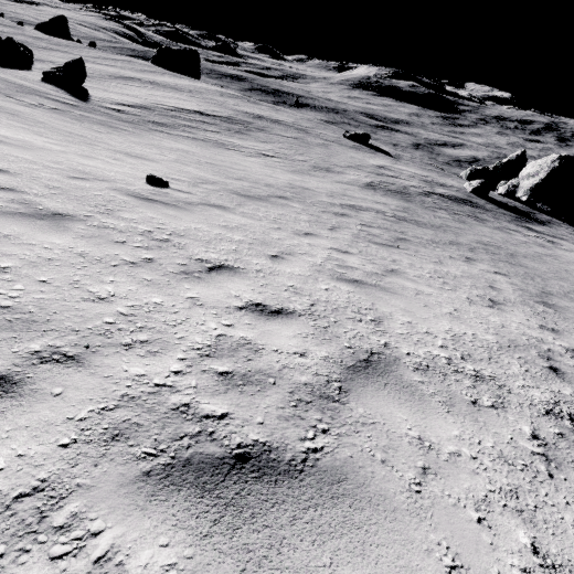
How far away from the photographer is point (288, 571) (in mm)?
1447

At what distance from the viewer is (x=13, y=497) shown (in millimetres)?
1341

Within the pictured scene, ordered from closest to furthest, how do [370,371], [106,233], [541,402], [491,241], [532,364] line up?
[370,371] < [541,402] < [106,233] < [532,364] < [491,241]

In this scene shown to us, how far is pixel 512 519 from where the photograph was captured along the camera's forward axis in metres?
2.17

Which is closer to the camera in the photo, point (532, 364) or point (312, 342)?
point (312, 342)

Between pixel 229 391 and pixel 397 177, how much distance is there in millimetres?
26464

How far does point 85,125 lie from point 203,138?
7.45 metres

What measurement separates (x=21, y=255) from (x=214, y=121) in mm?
27773

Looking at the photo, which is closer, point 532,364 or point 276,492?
point 276,492

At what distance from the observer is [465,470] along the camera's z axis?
7.93ft

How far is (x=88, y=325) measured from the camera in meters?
2.50

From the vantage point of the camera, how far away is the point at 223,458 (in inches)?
72.3

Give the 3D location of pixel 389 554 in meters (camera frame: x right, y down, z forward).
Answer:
(0.47, 1.24, 1.67)

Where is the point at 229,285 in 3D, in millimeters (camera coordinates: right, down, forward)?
(-659, -23, 3982)

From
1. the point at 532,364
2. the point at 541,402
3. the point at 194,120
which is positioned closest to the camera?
the point at 541,402

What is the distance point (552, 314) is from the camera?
7.90 metres

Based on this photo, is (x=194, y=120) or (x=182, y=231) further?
(x=194, y=120)

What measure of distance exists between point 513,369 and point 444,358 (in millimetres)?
1068

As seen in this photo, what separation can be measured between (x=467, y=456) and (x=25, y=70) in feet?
130

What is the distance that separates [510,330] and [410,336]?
8.62 ft

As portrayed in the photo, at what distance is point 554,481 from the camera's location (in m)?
2.63

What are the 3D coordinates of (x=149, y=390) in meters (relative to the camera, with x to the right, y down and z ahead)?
(-0.82, 0.62, 2.10)

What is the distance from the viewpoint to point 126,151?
11.7 metres
